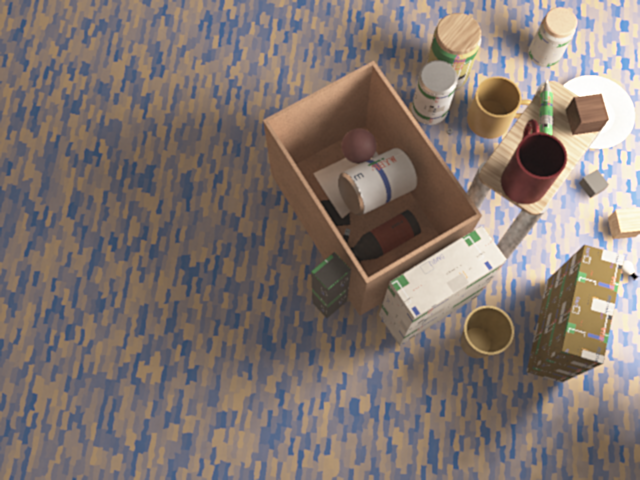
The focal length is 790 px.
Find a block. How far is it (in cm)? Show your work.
Position in the image: (587, 114)
Endpoints: (582, 96), (592, 132)
Size in pixels = √((592 − 582)² + (132 − 96)²) = 37 px
Actual size ≈ 5.5 cm
Depth = focal length × actual size / size in pixels = 790 × 5.5 / 37 = 117.4 cm
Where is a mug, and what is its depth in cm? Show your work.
Position in the image: (495, 102)
Endpoints: (473, 130), (514, 83)
Size in pixels = √((514 − 473)² + (130 − 83)²) = 62 px
Actual size ≈ 10.9 cm
Depth = focal length × actual size / size in pixels = 790 × 10.9 / 62 = 138.9 cm
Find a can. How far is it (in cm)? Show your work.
Position in the image: (377, 181)
Endpoints: (342, 198), (413, 163)
Size in pixels = √((413 − 342)² + (198 − 163)²) = 79 px
Actual size ≈ 12.5 cm
Depth = focal length × actual size / size in pixels = 790 × 12.5 / 79 = 125.0 cm
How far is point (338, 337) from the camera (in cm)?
133.3
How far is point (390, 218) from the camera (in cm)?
139.4
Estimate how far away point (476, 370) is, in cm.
131.6
